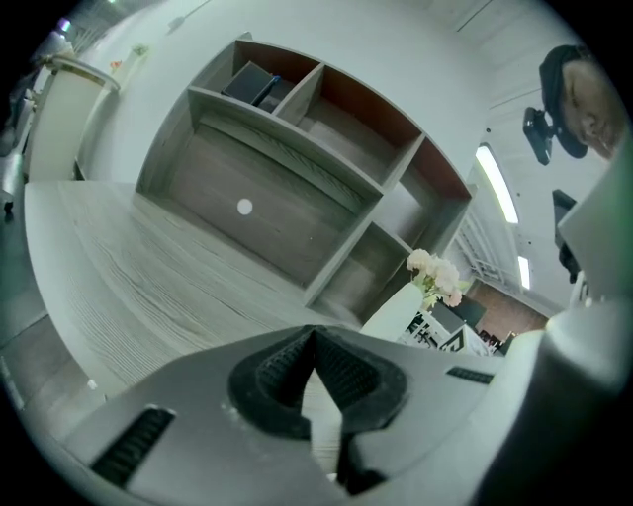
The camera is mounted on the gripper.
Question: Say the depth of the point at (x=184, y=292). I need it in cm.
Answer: Roughly 18.5 cm.

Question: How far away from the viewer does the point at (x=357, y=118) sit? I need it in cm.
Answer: Maybe 35.9 cm.

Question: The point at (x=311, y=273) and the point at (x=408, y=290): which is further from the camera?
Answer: Farther: the point at (x=311, y=273)

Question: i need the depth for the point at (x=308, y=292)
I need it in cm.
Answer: Around 41.2 cm.

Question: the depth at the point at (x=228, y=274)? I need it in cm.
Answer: Looks like 29.6 cm.

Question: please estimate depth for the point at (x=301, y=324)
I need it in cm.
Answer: Around 30.1 cm.

